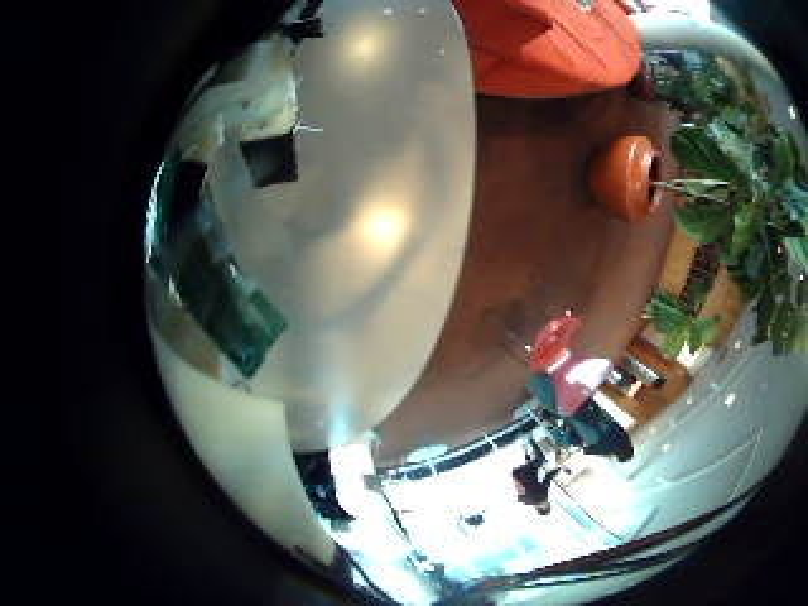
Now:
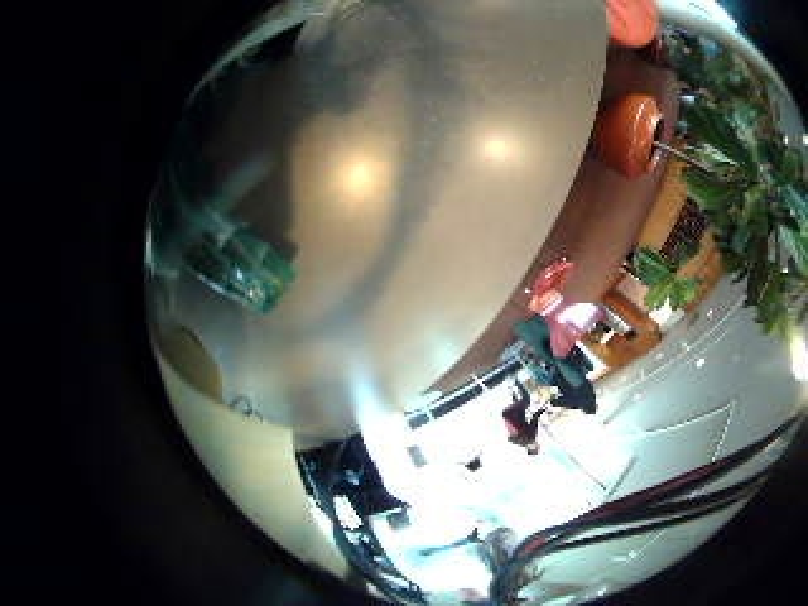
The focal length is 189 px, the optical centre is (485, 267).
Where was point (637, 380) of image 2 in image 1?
[666, 429]
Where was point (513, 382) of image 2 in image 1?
[527, 441]
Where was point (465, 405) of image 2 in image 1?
[473, 462]
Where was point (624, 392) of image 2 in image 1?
[652, 444]
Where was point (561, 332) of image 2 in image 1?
[567, 389]
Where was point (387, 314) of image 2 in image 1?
[319, 356]
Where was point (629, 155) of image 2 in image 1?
[627, 199]
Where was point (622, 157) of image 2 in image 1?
[621, 203]
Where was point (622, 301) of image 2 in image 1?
[647, 349]
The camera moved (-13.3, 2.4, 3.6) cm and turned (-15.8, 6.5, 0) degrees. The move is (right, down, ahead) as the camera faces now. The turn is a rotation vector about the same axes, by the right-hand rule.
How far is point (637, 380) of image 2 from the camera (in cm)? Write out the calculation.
In image 1: (666, 429)
Lens distortion: too large to triangulate
Depth ≈ 433.8 cm
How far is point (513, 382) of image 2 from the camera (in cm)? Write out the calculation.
In image 1: (527, 441)
Lens distortion: too large to triangulate
Depth ≈ 311.6 cm
